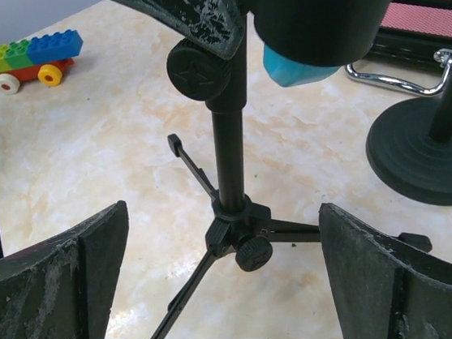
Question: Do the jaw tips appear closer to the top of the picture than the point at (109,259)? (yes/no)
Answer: Yes.

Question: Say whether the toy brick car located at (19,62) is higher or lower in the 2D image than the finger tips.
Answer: The toy brick car located at (19,62) is higher in the 2D image.

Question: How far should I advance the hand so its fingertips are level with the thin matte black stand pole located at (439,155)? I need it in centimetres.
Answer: 10.5 centimetres.

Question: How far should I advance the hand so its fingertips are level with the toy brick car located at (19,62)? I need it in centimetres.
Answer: 31.7 centimetres.

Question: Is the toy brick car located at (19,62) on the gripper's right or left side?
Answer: Left, that's it.

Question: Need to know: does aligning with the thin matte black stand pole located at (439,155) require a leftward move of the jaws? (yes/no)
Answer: No

